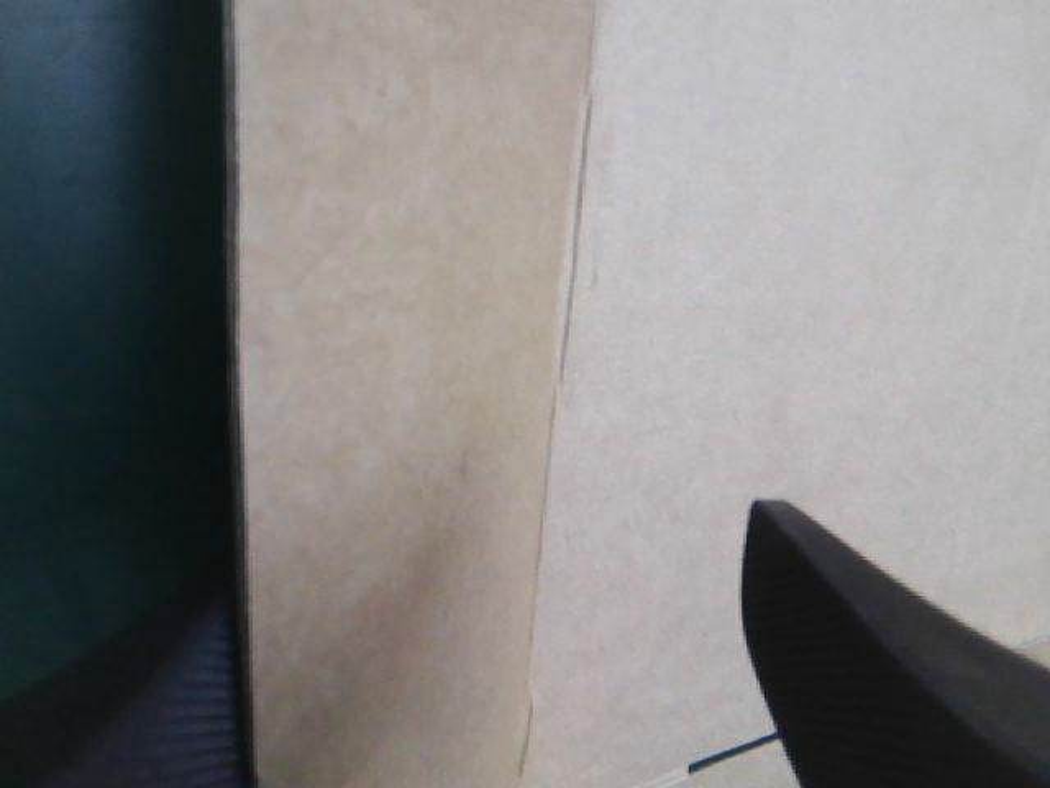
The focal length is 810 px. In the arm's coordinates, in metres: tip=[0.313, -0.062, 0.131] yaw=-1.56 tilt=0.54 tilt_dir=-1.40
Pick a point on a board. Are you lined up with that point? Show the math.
Board: pixel (788, 247)
Going straight down, the gripper lands at: (391, 449)
Error right in the picture ≈ 0.111 m
Error up in the picture ≈ 0.030 m
Picture right, in the arm's axes = (cos(yaw), sin(yaw)) = (cos(-1.56), sin(-1.56)) = (0.011, -1.000)
Picture up, in the arm's axes = (-sin(yaw), cos(yaw)) = (1.000, 0.011)
Move = error right · picture right + error up · picture up = 0.111 · (0.011, -1.000) + 0.030 · (1.000, 0.011) = (0.031, -0.111) m
Goal = tip + move = (0.313, -0.062) + (0.031, -0.111) = (0.344, -0.173) m
Length of the move = √(0.031² + (-0.111)²) = 0.115 m
Lined up (within 0.02 m)? 0.115 ≥ 0.02, so no
